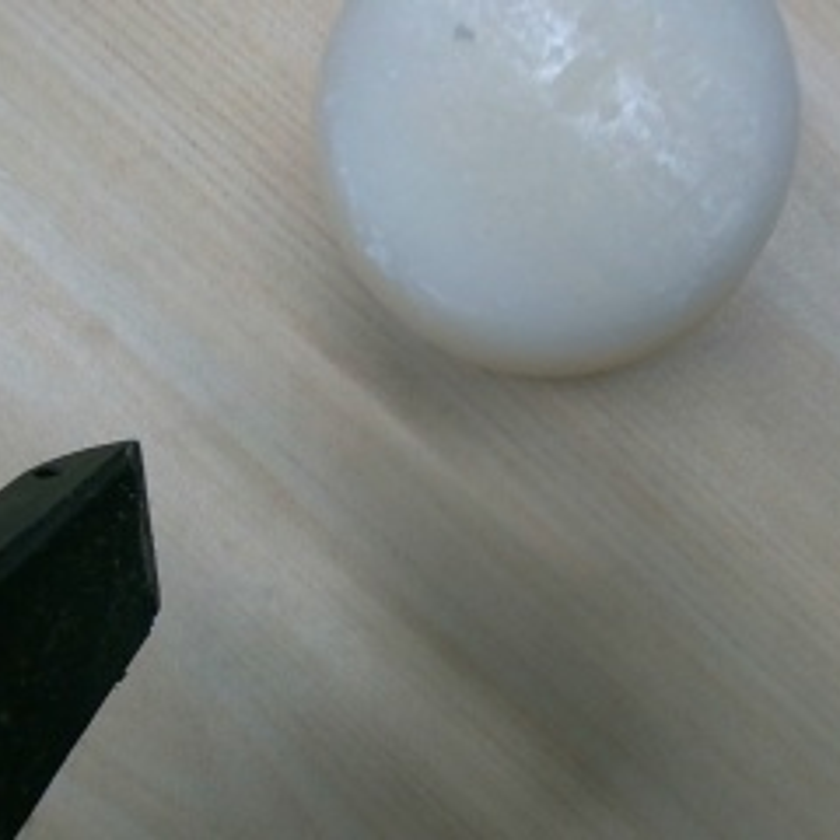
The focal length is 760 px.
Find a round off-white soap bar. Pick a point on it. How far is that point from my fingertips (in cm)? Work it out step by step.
Where the fingertips would meet: at (513, 463), depth ≈ 11.2 cm
Round off-white soap bar: at (561, 131), depth ≈ 9.4 cm
Forward = object depth - fingertip depth = 9.4 - 11.2 = -1.8 cm
Right of the fingertips ≈ 0.5 cm
Down from the fingertips ≈ -4.2 cm
Distance = √(forward² + right² + down²) = √((-1.8)² + 0.5² + (-4.2)²) = 4.6 cm
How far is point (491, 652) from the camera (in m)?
0.139
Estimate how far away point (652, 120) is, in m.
0.094
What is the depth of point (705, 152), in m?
0.095
